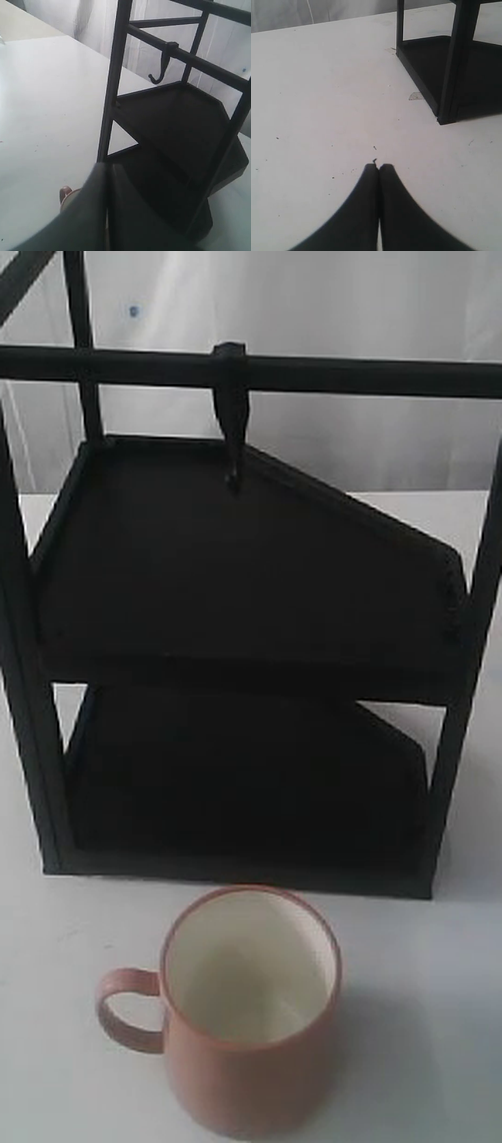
Prompt: what's the gap in depth from pixel column 47, row 123 to pixel column 92, row 69
(Unit: inches) Answer in a sentence.
Response: Depth-wise, pixel column 92, row 69 exceeds pixel column 47, row 123 by 12.4 inches.

Prompt: Could you estimate how far pixel column 71, row 76 is from the camera? (Unit: inches) Answer in a sentence.
Response: In camera coordinates, pixel column 71, row 76 has a depth of 36.2 inches.

Prompt: Work out how far pixel column 20, row 232 is from the camera's viewpoint. (Unit: inches) Answer in a sentence.
Response: The camera is separated from pixel column 20, row 232 by 16.8 inches.

Prompt: Which one is deeper in the image, pixel column 43, row 177 or pixel column 65, row 146? Answer in a sentence.
Response: Comparing pixel column 65, row 146 with pixel column 43, row 177, the object at greater depth is pixel column 65, row 146.

Prompt: What's the camera's distance to pixel column 27, row 48? (Unit: inches) Answer in a sentence.
Response: The photo places pixel column 27, row 48 at a depth of 42.6 inches.

Prompt: How long would a straight line from pixel column 92, row 69 to pixel column 27, row 48 be? (Unit: inches) Reply in plain English.
Response: Straight-line distance, pixel column 92, row 69 to pixel column 27, row 48: 12.9 inches.

